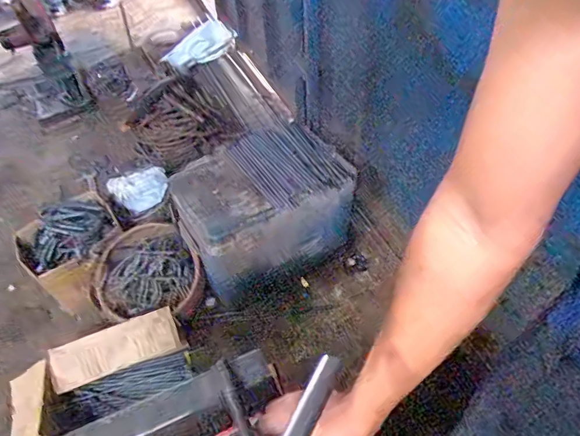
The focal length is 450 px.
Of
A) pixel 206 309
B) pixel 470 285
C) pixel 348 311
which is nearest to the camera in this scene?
pixel 470 285

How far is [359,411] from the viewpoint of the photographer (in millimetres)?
421

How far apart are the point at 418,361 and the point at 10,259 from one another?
5.457 feet

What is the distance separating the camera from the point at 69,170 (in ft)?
6.739

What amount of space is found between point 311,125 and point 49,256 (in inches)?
36.00

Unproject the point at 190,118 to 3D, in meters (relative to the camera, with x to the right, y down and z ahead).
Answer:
(-0.438, -0.438, 1.958)

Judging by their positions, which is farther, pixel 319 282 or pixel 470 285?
pixel 319 282

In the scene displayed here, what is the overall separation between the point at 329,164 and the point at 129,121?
106.0 centimetres

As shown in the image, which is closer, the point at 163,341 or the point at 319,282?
the point at 163,341

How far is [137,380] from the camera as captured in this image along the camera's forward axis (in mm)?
1234

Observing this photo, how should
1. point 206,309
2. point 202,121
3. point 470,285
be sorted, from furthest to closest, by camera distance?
point 202,121
point 206,309
point 470,285

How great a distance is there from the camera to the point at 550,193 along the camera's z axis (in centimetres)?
31.7

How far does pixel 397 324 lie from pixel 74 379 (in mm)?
1024

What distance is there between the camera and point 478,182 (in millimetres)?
335

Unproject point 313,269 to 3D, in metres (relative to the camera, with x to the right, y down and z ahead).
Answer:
(0.075, 0.163, 1.410)

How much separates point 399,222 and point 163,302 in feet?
2.647

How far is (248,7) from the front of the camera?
2.003 metres

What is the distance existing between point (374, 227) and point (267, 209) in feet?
1.466

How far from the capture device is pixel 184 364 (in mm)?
1297

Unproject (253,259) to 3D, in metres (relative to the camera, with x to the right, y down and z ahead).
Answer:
(-0.102, 0.115, 1.250)

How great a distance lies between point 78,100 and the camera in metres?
2.231

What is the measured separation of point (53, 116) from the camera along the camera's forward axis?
216.7 cm
